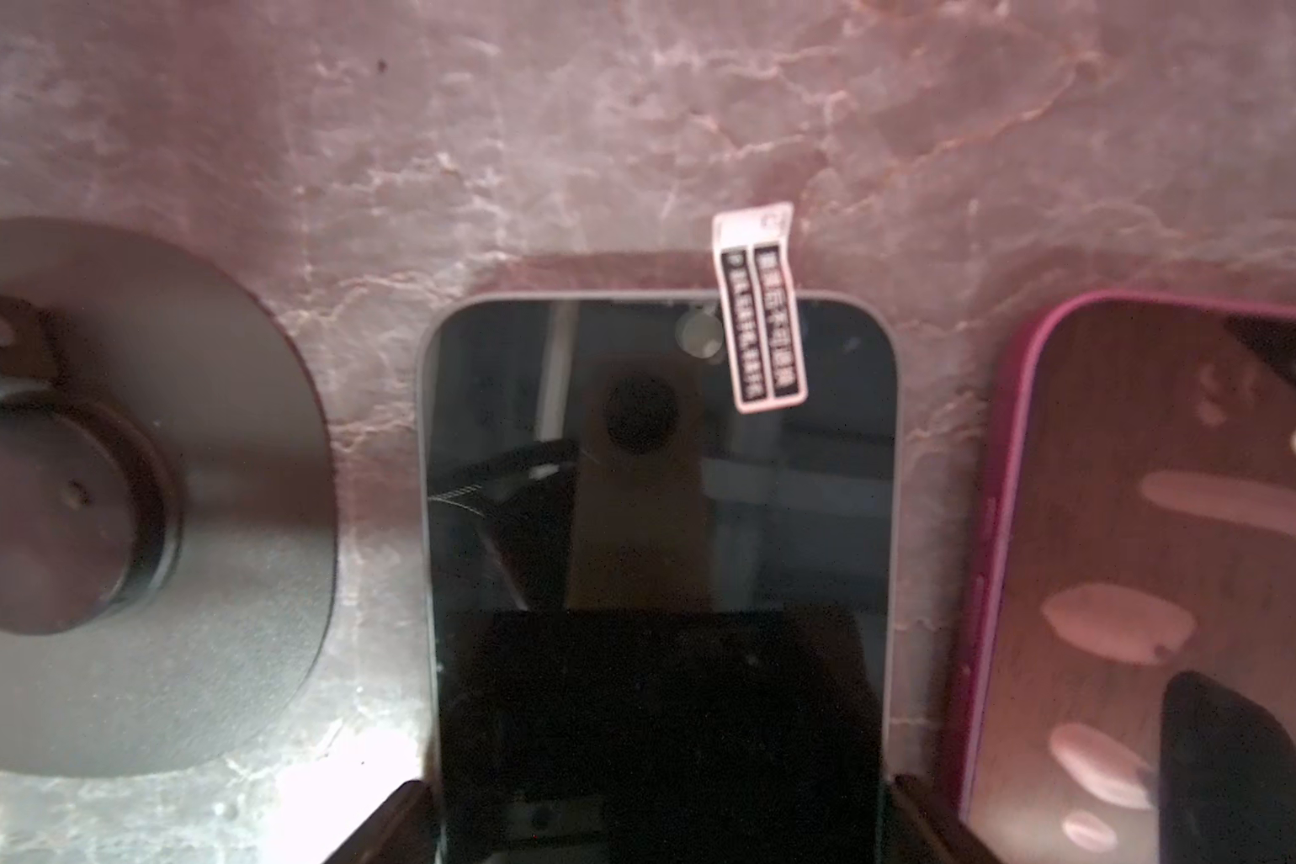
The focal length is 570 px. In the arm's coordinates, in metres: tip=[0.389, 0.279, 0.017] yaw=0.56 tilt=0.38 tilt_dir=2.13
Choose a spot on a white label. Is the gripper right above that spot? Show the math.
White label: at (776, 317)
Spot straight below the gripper: (645, 815)
Offset right in the picture: about 0.018 m
Offset up in the picture: about 0.075 m
Picture right, in the arm's axes = (cos(yaw), sin(yaw)) = (cos(0.56), sin(0.56)) = (0.847, 0.531)
Picture up, in the arm's axes = (-sin(yaw), cos(yaw)) = (-0.531, 0.847)
Move = offset right * picture right + offset up * picture up = 0.018 * (0.847, 0.531) + 0.075 * (-0.531, 0.847) = (-0.025, 0.073) m
New position = tip + move = (0.389, 0.279) + (-0.025, 0.073) = (0.364, 0.352) m
Length of the move = sqrt((-0.025)^2 + 0.073^2) = 0.077 m
Lined up (within 0.02 m)? 0.077 >= 0.02, so no
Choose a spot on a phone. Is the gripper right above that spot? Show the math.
Phone: at (1169, 552)
Spot straight below the gripper: (645, 815)
Offset right in the picture: about 0.082 m
Offset up in the picture: about 0.042 m
Picture right, in the arm's axes = (cos(yaw), sin(yaw)) = (cos(0.56), sin(0.56)) = (0.847, 0.531)
Picture up, in the arm's axes = (-sin(yaw), cos(yaw)) = (-0.531, 0.847)
Move = offset right * picture right + offset up * picture up = 0.082 * (0.847, 0.531) + 0.042 * (-0.531, 0.847) = (0.047, 0.079) m
New position = tip + move = (0.389, 0.279) + (0.047, 0.079) = (0.436, 0.358) m
Length of the move = sqrt(0.047^2 + 0.079^2) = 0.092 m
Lined up (within 0.02 m)? 0.092 >= 0.02, so no
